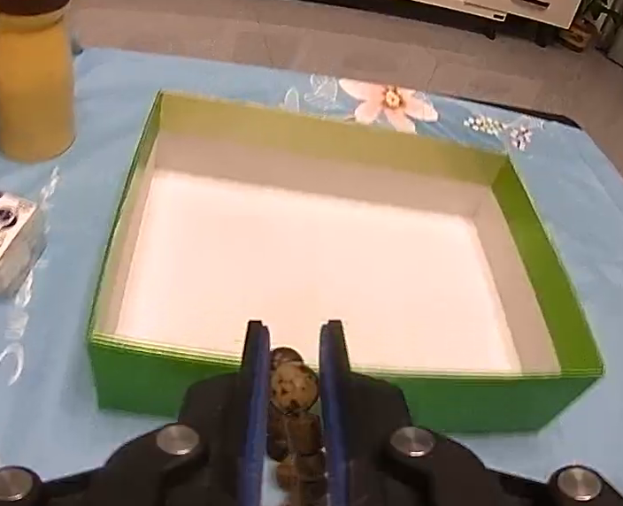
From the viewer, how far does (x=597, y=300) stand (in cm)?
43.1

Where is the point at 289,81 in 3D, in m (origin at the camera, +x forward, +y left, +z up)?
(0.540, 0.022, 0.176)

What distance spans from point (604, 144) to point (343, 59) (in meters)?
0.987

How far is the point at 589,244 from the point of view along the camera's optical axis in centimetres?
48.4

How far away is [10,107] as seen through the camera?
341 millimetres

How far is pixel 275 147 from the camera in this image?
0.391 m

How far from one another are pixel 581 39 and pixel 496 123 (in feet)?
7.316

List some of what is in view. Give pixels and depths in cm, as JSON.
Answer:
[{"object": "green box", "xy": [450, 405], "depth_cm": 27.5}, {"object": "tabletop", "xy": [600, 203], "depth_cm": 54.3}]

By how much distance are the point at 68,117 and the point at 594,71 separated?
8.320ft

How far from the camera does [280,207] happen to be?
40.7 centimetres

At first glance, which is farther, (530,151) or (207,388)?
(530,151)

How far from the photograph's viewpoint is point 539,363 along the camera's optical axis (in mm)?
337

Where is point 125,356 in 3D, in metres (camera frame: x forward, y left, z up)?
(0.225, 0.080, -0.046)

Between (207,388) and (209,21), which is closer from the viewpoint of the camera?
(207,388)

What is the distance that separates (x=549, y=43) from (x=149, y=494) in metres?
2.702

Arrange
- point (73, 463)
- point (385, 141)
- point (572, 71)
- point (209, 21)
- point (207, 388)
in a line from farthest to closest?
point (572, 71)
point (209, 21)
point (385, 141)
point (73, 463)
point (207, 388)

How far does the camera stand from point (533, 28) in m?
2.166

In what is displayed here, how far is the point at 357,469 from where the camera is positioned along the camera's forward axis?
80 millimetres
